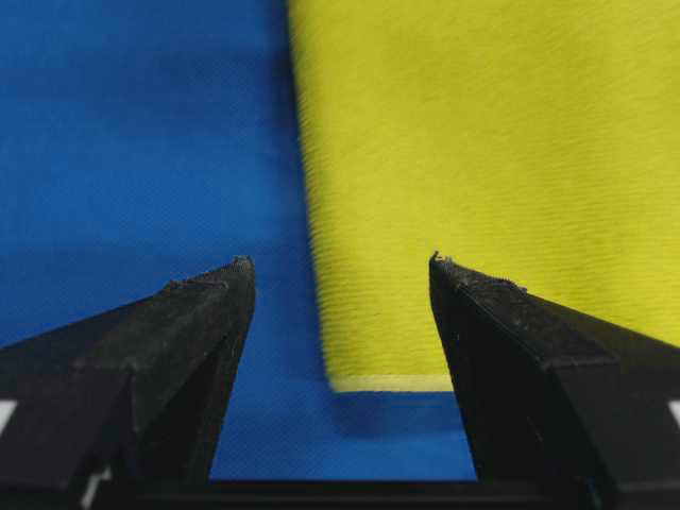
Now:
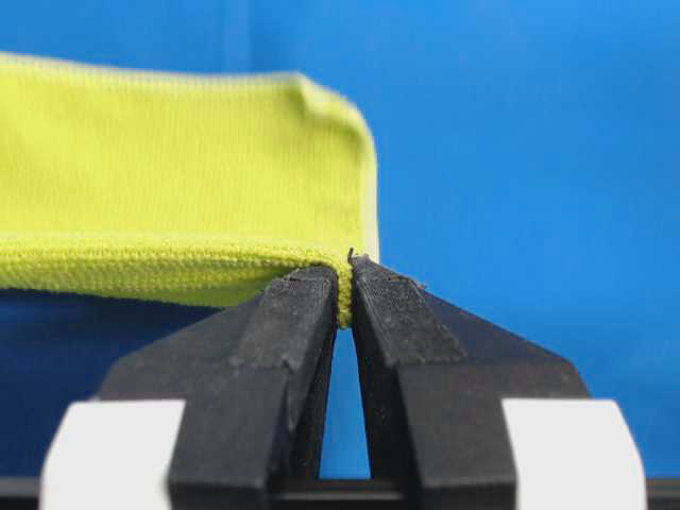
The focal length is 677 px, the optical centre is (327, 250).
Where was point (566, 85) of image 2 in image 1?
out of view
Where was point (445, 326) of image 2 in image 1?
on the gripper
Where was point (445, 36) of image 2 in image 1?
out of view
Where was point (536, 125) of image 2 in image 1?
out of view
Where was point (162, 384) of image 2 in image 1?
on the gripper
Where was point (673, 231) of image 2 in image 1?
out of view
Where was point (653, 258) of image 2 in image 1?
out of view
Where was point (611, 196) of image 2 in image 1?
out of view
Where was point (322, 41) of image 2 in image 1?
out of view
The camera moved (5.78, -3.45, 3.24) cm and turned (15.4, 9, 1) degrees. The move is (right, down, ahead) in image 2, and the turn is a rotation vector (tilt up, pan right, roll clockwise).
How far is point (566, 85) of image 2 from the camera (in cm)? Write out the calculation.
Same point in image 1: out of view, so can't triangulate
Depth by eye ~ 28.1 cm
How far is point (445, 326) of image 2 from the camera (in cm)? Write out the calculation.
Same point in image 1: it moves with the camera, so can't triangulate
Depth by eye ~ 9.7 cm
